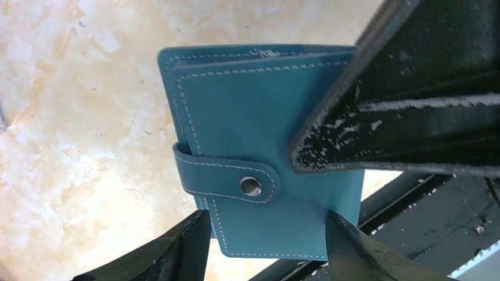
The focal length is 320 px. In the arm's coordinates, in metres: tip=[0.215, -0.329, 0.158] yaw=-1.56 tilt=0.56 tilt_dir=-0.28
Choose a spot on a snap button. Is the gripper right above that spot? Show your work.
Snap button: at (250, 183)
Where the gripper would land: (264, 219)
Error right in the image ~ -0.007 m
Error up in the image ~ 0.020 m
Image right, in the arm's axes = (cos(yaw), sin(yaw)) = (cos(-1.56), sin(-1.56)) = (0.011, -1.000)
Image up, in the arm's axes = (-sin(yaw), cos(yaw)) = (1.000, 0.011)
Move = error right * image right + error up * image up = -0.007 * (0.011, -1.000) + 0.020 * (1.000, 0.011) = (0.020, 0.007) m
Goal = tip + move = (0.215, -0.329) + (0.020, 0.007) = (0.235, -0.322) m
Distance to move = sqrt(0.020**2 + 0.007**2) = 0.021 m
Lined up (within 0.02 m)? 0.021 >= 0.02, so no
